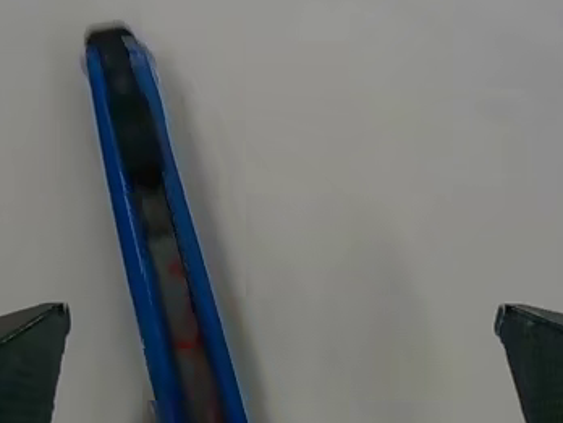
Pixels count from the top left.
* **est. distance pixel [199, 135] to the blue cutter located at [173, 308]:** 5.0 cm
